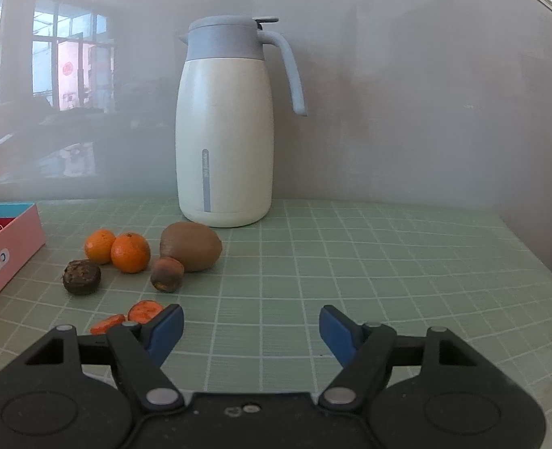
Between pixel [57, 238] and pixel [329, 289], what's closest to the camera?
pixel [329, 289]
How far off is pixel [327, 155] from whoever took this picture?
~18.9 inches
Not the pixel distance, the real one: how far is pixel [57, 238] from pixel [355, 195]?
~18.5 inches
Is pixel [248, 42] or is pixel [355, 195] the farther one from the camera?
pixel [355, 195]
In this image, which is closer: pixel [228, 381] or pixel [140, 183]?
pixel [228, 381]
